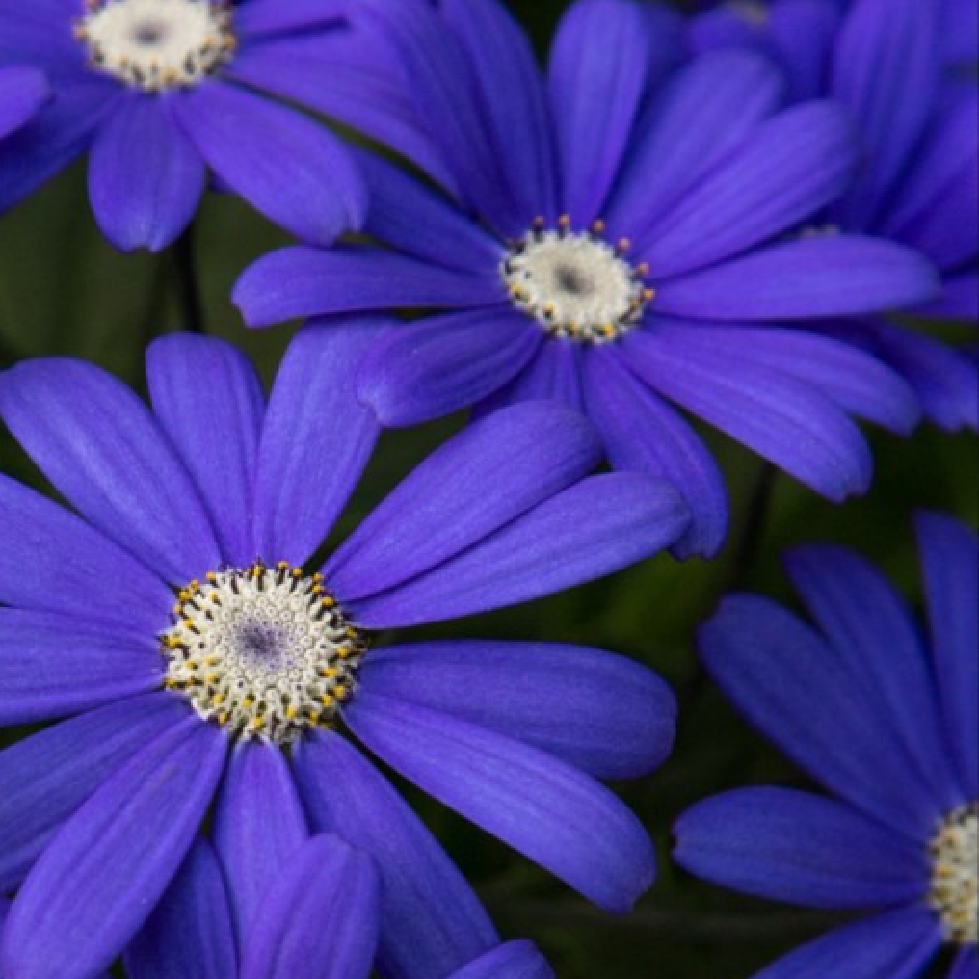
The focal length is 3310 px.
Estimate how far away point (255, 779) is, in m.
0.204
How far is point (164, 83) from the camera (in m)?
0.242
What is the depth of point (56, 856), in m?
0.194
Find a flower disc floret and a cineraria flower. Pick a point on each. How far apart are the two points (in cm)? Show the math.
Flower disc floret: pixel (263, 652), depth ≈ 20.8 cm
Cineraria flower: pixel (249, 650), depth ≈ 20.9 cm
Offset across the image ≈ 0.1 cm
Depth offset = 20.9 - 20.8 = 0.1 cm
Distance = √(offset across the image² + depth offset²) = √(0.1² + 0.1²) = 0.1 cm
